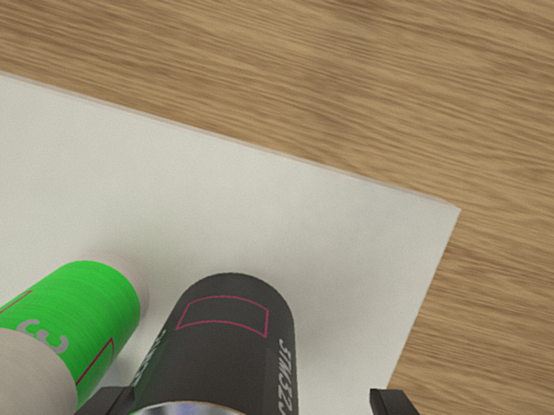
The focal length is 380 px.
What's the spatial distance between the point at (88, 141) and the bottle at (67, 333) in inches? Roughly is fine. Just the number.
4
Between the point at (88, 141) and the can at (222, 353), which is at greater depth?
point at (88, 141)
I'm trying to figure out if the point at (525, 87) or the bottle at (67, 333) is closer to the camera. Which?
bottle at (67, 333)
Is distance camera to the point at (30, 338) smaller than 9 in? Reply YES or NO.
YES
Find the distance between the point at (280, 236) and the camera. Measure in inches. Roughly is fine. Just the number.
8
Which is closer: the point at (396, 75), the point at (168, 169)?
point at (168, 169)
